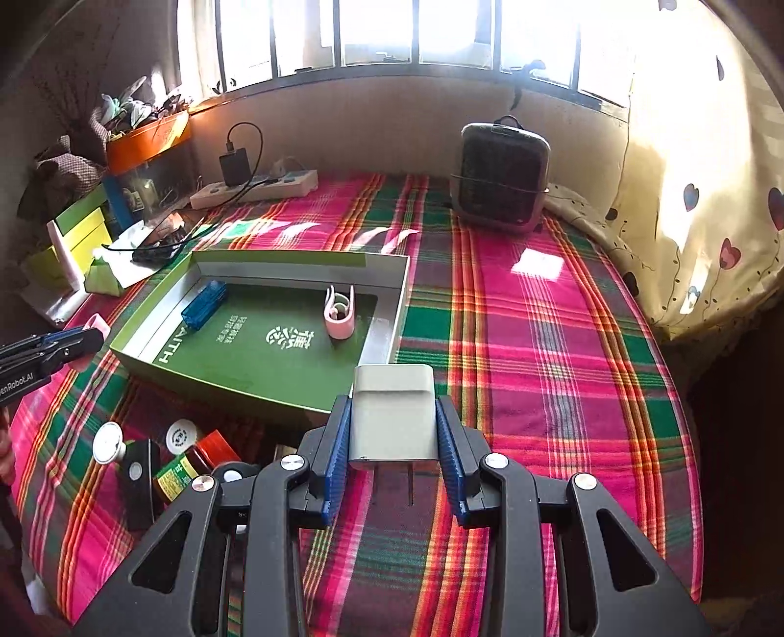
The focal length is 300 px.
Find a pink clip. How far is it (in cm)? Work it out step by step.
Position in the image: (338, 308)
Edges: (324, 312), (354, 312)
Size in pixels = 354 - 324 = 30 px
Real size ~ 2.3 cm
Distance = focal length * real size / size in pixels = 300 * 2.3 / 30 = 23.0 cm
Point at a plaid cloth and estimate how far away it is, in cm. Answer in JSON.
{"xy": [551, 361], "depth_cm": 21.2}
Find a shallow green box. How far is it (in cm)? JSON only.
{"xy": [265, 356], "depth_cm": 21.8}
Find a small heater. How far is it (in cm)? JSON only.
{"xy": [499, 180], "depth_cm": 30.8}
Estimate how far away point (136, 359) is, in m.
0.17
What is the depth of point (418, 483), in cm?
15.5
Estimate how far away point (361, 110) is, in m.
0.44
